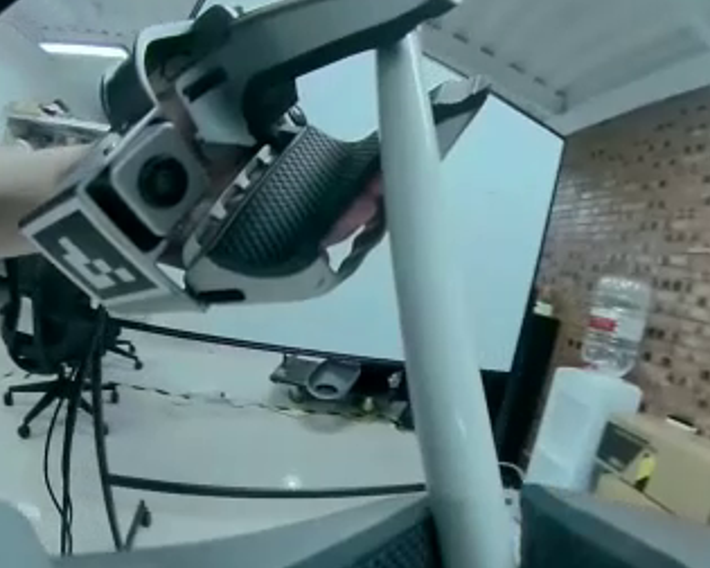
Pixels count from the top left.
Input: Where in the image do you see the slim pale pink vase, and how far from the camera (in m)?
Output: I can't see the slim pale pink vase here.
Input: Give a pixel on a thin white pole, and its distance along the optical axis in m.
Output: column 431, row 330, 0.09 m
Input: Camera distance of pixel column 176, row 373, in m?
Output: It's about 2.60 m away.
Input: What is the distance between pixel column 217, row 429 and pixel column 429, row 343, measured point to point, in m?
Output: Close to 2.17 m.
